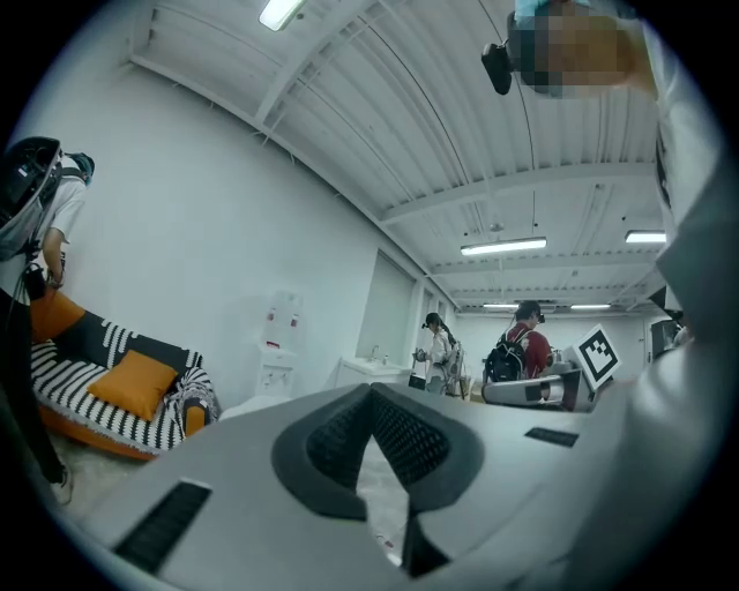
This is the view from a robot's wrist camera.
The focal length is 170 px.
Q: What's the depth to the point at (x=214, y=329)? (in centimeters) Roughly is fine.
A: 106cm
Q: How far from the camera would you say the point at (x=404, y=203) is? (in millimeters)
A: 2038mm
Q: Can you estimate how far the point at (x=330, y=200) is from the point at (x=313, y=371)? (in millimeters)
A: 1908mm
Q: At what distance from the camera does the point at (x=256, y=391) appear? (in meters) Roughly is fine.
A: 1.02m
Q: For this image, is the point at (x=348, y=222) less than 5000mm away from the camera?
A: yes
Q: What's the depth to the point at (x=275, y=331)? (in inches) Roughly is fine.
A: 47in
